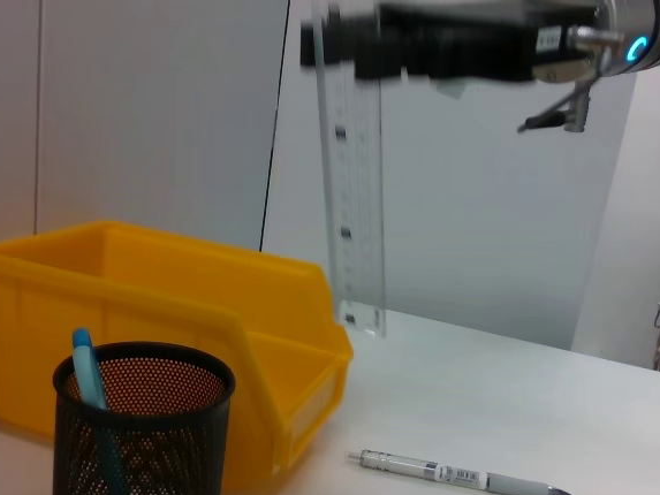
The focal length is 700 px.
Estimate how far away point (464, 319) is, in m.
0.871
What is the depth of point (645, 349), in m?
2.330
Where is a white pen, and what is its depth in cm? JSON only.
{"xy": [499, 484], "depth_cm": 46.6}
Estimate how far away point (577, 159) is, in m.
0.809
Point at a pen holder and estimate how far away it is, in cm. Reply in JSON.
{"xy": [141, 461], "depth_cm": 30.1}
